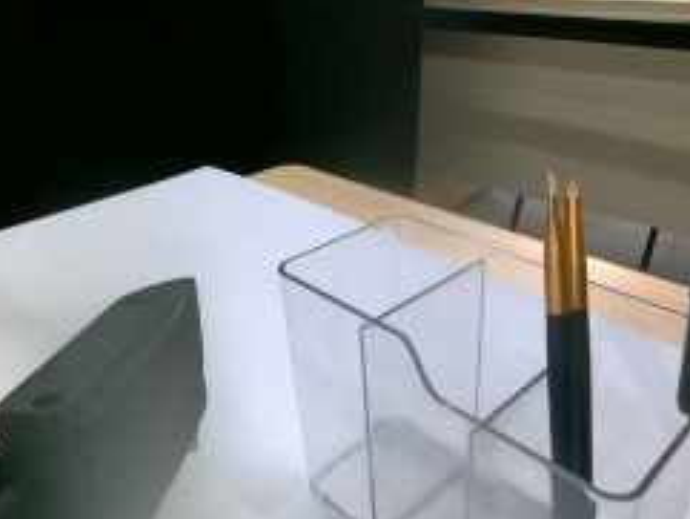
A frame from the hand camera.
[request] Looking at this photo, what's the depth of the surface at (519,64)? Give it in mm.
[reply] Approximately 1514 mm
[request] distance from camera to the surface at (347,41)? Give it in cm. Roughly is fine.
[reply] Approximately 141 cm
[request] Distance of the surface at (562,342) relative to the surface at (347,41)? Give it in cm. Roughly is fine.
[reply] Approximately 133 cm
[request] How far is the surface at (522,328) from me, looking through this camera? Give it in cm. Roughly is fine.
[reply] Approximately 21 cm
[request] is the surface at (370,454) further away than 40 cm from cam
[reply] No
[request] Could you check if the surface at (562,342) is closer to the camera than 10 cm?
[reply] No
